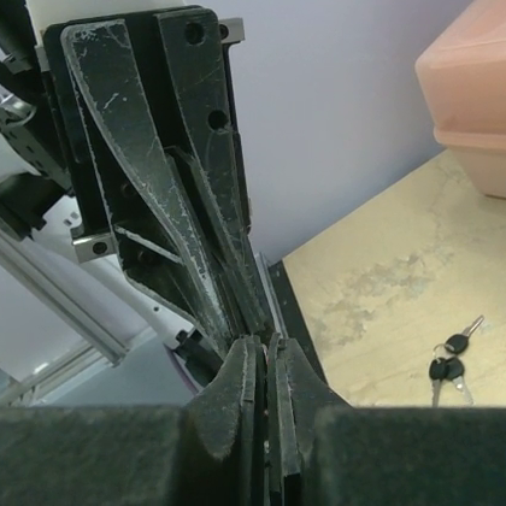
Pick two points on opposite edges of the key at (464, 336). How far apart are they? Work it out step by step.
True size ~ 5.4 cm
Edge pixels: (449, 352), (484, 317)
Apparent size = sqrt((484 - 449)**2 + (352 - 317)**2) = 49 px
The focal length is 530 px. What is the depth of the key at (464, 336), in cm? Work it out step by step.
Distance = focal length * true size / apparent size = 530 * 5.4 / 49 = 58.4 cm
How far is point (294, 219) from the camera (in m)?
0.872
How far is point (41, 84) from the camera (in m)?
0.277
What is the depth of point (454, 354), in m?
0.537
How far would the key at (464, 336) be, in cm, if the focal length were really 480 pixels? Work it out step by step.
Distance = focal length * true size / apparent size = 480 * 5.4 / 49 = 52.9 cm
